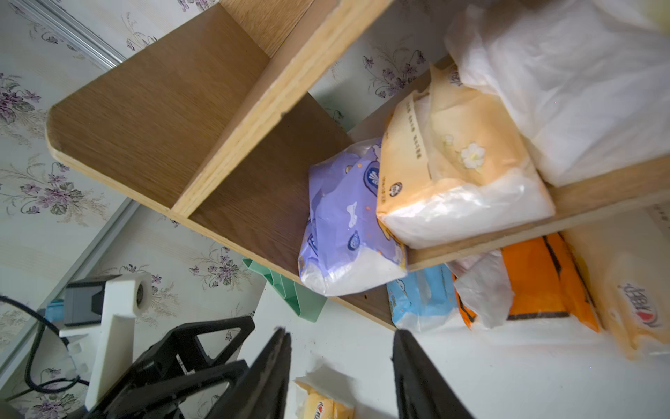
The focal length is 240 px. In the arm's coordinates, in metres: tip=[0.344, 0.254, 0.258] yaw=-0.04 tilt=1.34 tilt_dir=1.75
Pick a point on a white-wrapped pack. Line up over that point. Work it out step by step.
White-wrapped pack: at (573, 60)
Going straight down, the gripper lands at: (519, 414)
Offset right in the image ≈ 0.130 m
Offset up in the image ≈ 0.095 m
Image right, in the arm's axes = (cos(yaw), sin(yaw)) = (cos(-0.04), sin(-0.04)) = (0.999, -0.040)
Image up, in the arm's axes = (-sin(yaw), cos(yaw)) = (0.040, 0.999)
Move = offset right × image right + offset up × image up = 0.130 × (0.999, -0.040) + 0.095 × (0.040, 0.999) = (0.134, 0.090) m
New position = tip + move = (0.344, 0.254) + (0.134, 0.090) = (0.478, 0.344) m
Distance to move = √(0.134² + 0.090²) = 0.161 m
Lined up to begin with (within 0.02 m)? 0.161 ≥ 0.02, so no
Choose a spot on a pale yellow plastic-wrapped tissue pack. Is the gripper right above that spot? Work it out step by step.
Pale yellow plastic-wrapped tissue pack: at (461, 186)
Going straight down, the gripper lands at: (519, 414)
Offset right in the image ≈ 0.063 m (measured parallel to the ground, though from here the point appears left of the landing spot)
Offset up in the image ≈ 0.074 m
Image right, in the arm's axes = (cos(yaw), sin(yaw)) = (cos(-0.04), sin(-0.04)) = (0.999, -0.040)
Image up, in the arm's axes = (-sin(yaw), cos(yaw)) = (0.040, 0.999)
Move = offset right × image right + offset up × image up = 0.063 × (0.999, -0.040) + 0.074 × (0.040, 0.999) = (0.066, 0.071) m
New position = tip + move = (0.344, 0.254) + (0.066, 0.071) = (0.410, 0.325) m
Distance to move = √(0.066² + 0.071²) = 0.097 m
Lined up (within 0.02 m)? 0.097 ≥ 0.02, so no
